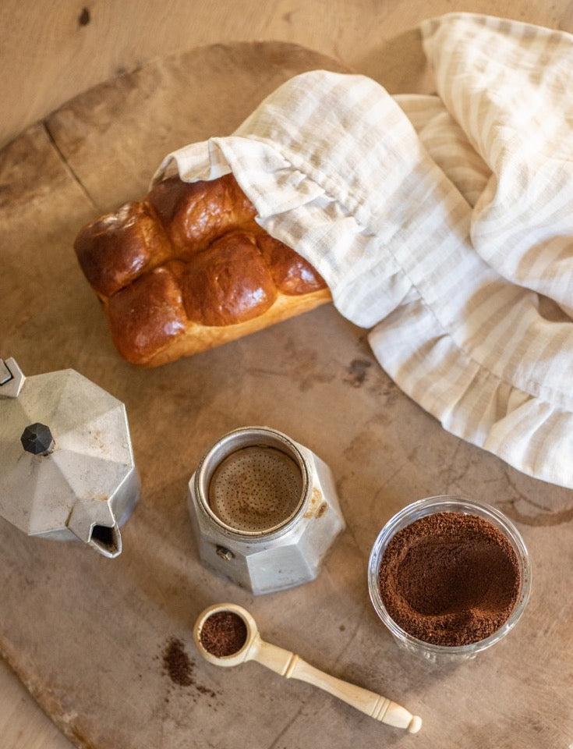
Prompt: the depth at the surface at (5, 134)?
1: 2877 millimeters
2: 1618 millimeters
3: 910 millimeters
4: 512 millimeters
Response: 3

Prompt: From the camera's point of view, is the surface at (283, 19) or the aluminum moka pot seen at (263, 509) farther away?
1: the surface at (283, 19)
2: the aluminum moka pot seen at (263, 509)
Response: 1

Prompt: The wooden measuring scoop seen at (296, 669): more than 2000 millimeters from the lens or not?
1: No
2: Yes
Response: 1

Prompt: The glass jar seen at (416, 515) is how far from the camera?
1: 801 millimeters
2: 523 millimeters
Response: 1

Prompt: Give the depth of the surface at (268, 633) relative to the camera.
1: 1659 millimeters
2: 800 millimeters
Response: 2

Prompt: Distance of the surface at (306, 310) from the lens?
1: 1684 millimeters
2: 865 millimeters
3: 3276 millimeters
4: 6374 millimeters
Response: 2

